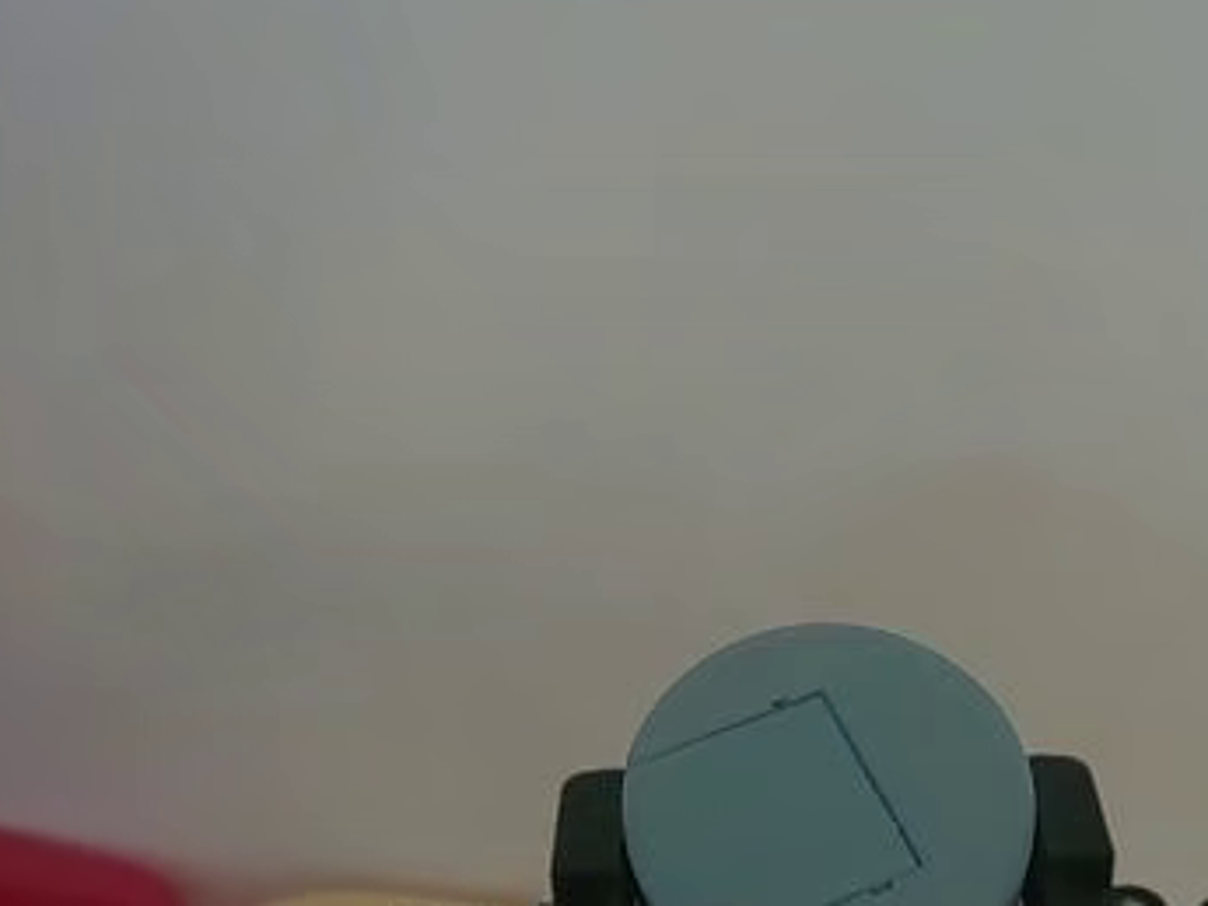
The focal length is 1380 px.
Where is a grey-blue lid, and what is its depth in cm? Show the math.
Pixel: (821, 848)
Edge pixels: (626, 790), (1020, 889)
Span in the image = sqrt((1020 - 626)^2 + (889 - 790)^2) = 406 px
Physical span: about 4.7 cm
Distance from the camera = focal length * physical span / span in the image = 1380 * 4.7 / 406 = 16.0 cm
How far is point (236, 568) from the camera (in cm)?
30.1
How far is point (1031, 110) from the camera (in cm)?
23.2
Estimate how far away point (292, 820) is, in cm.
34.0
